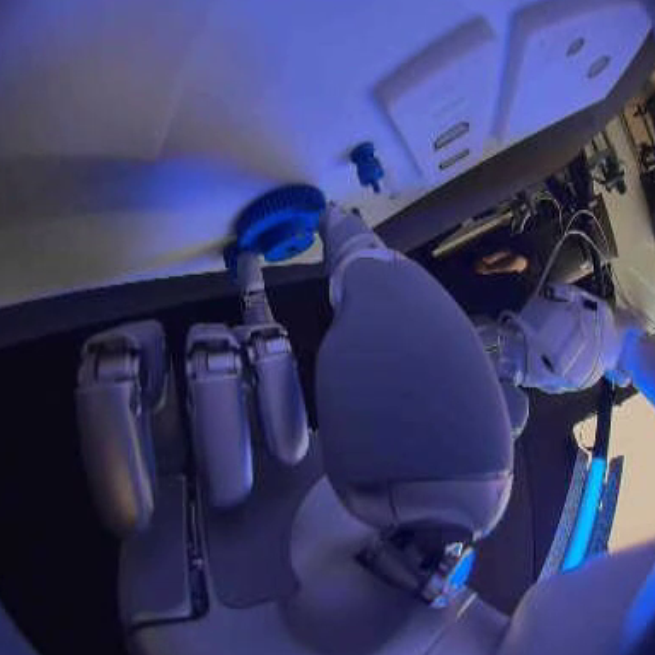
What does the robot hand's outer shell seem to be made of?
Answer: It seems to be made of hard, smooth plastic.
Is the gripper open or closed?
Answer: Closed on a blue gear
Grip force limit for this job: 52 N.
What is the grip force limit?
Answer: 52 N
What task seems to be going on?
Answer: The robot hand seems to be handling a blue gear at a table, perhaps to place or assemble it.
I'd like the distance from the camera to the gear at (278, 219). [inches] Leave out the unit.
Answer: 4.7
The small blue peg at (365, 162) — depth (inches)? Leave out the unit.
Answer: 4.2
